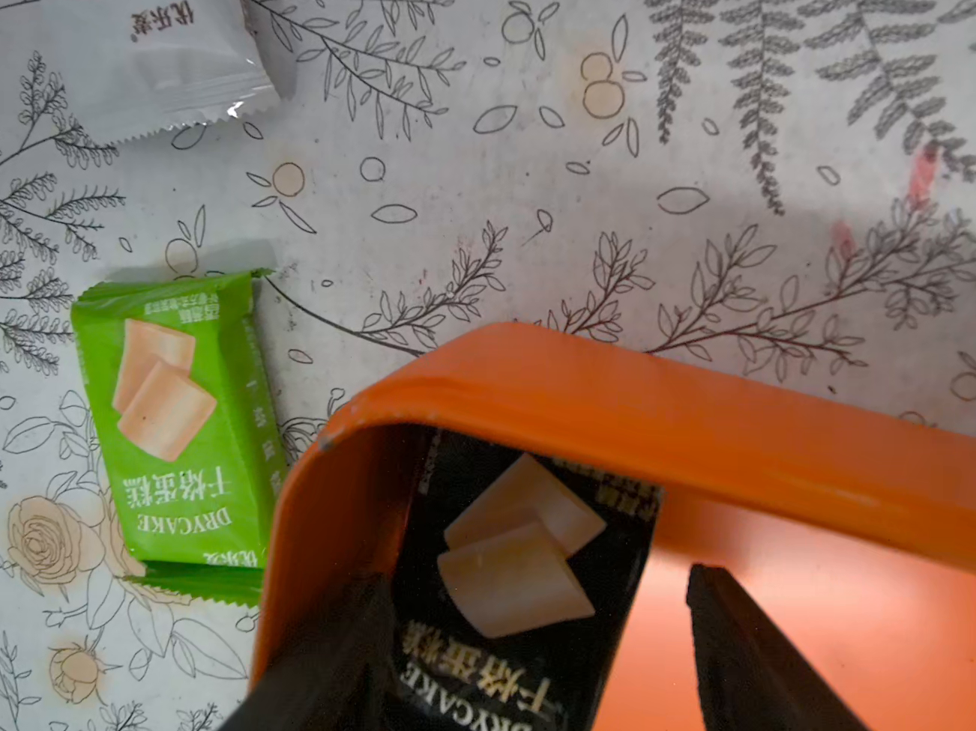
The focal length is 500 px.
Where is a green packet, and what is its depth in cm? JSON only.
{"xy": [174, 371], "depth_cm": 12.0}
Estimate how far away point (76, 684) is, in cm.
15.5
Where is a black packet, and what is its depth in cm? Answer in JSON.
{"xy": [479, 693], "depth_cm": 8.9}
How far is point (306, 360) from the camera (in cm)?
13.0
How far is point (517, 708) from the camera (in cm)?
8.8
